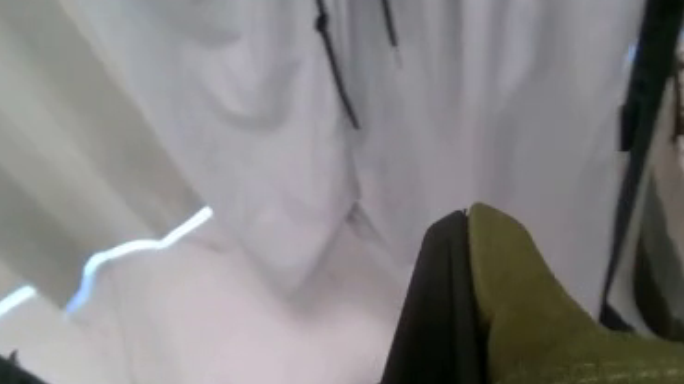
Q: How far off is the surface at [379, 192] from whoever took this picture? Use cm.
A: 53.5 cm
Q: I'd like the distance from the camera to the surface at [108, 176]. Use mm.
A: 1250 mm
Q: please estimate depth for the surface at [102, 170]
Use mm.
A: 1238 mm
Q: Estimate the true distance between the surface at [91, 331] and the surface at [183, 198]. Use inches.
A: 13.1 in
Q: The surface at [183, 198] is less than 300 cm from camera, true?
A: yes
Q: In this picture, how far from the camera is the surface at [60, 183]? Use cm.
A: 123.3 cm
